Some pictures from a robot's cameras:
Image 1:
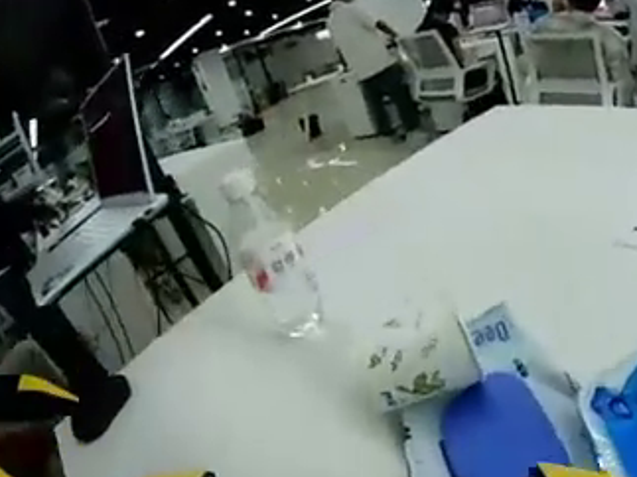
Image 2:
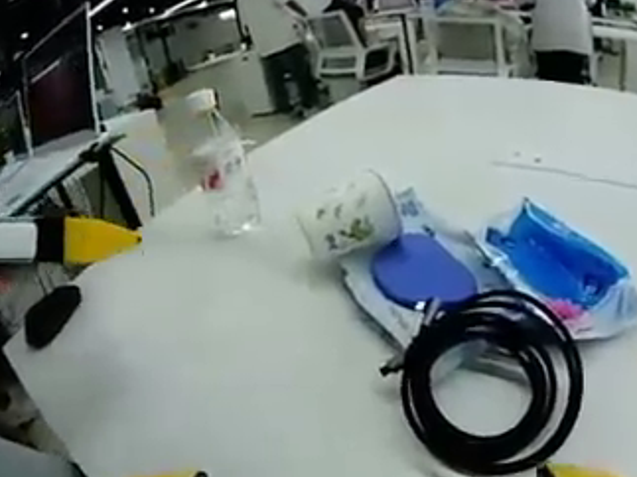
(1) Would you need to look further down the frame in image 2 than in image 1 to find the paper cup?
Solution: no
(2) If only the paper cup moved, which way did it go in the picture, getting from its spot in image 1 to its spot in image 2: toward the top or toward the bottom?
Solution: toward the top
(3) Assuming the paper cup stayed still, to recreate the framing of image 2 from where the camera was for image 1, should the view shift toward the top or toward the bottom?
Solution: toward the bottom
